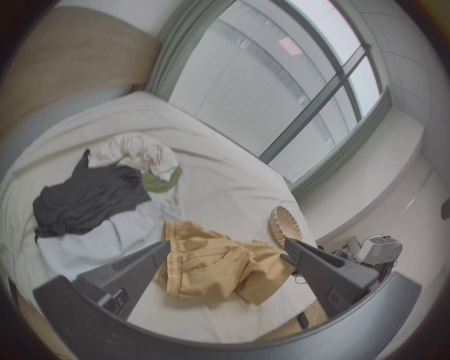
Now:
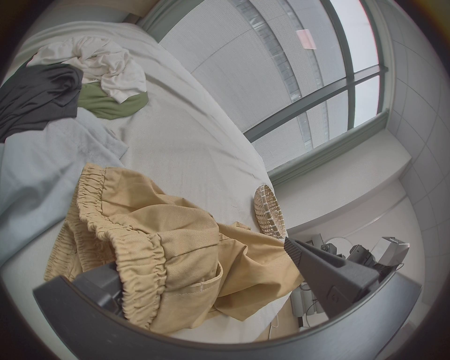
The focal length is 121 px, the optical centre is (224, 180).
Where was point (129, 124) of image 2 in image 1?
[176, 192]
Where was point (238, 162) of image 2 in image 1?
[254, 191]
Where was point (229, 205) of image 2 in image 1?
[247, 229]
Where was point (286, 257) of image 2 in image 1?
[275, 257]
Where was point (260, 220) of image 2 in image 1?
[276, 236]
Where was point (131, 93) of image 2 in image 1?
[171, 171]
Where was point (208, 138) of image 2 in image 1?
[226, 181]
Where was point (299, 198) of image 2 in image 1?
[327, 204]
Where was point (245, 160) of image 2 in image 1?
[261, 186]
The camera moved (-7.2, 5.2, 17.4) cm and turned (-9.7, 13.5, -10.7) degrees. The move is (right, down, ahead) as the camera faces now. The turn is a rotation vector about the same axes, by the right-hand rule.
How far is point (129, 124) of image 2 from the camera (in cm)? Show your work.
Same point in image 1: (176, 192)
Lens distortion: too large to triangulate
Depth ≈ 20.2 cm
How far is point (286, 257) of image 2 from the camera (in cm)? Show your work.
Same point in image 1: (275, 257)
Lens distortion: too large to triangulate
Depth ≈ 16.7 cm
